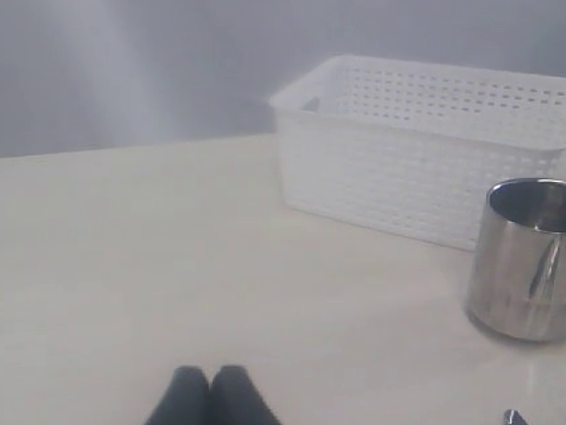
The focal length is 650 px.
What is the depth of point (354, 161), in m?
0.499
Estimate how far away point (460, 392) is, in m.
0.372
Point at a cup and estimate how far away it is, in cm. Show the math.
Pixel: (522, 235)
Edges: (522, 339), (555, 181)
Span in the image = √((555 - 522)² + (339 - 181)²) = 161 px
Physical span ≈ 9.7 cm
Distance = focal length · physical span / span in the image = 650 · 9.7 / 161 = 39.2 cm
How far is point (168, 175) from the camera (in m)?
0.626
